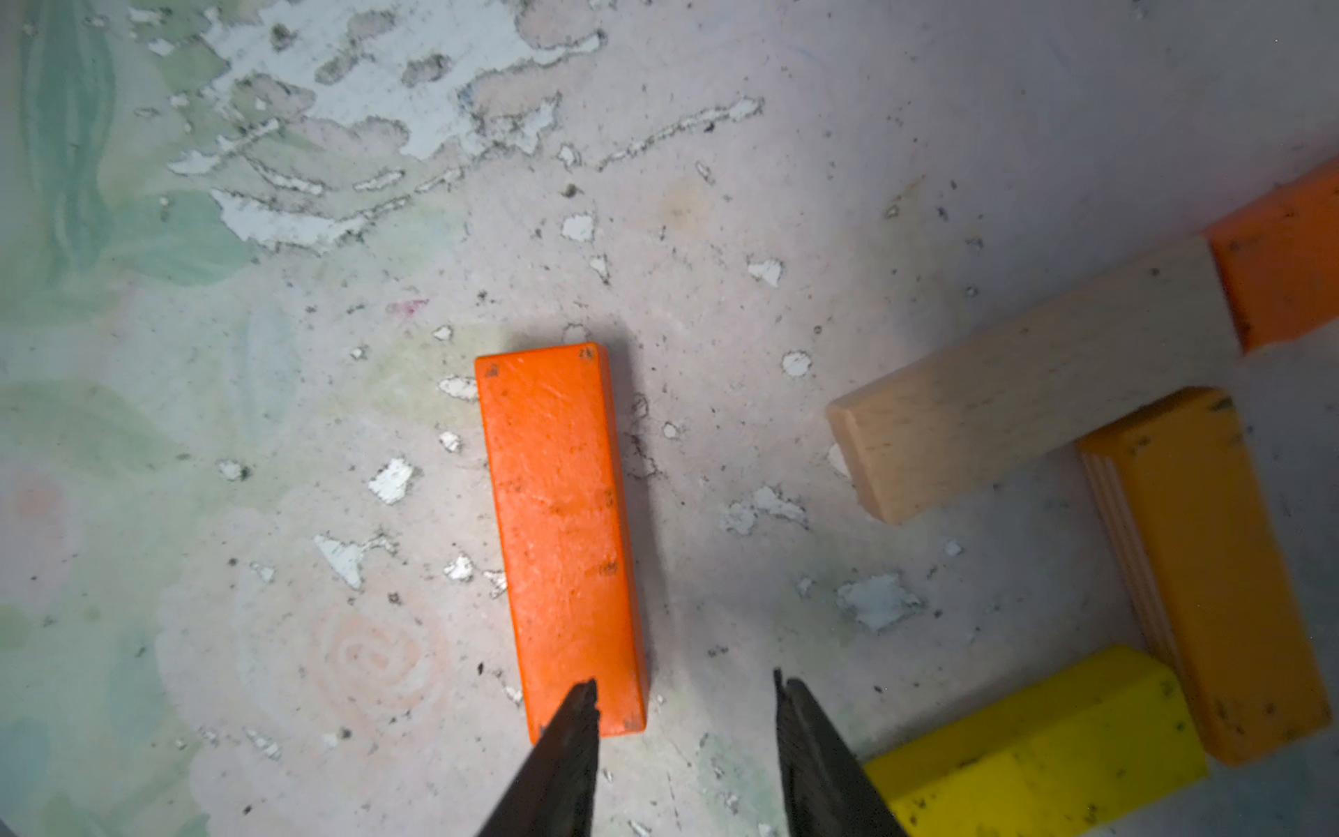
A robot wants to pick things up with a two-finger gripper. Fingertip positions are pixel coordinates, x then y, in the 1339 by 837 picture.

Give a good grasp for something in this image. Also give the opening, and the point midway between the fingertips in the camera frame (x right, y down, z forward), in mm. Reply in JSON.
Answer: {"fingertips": [[473, 550], [672, 524]], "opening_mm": 52, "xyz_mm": [-26, 24, 120]}

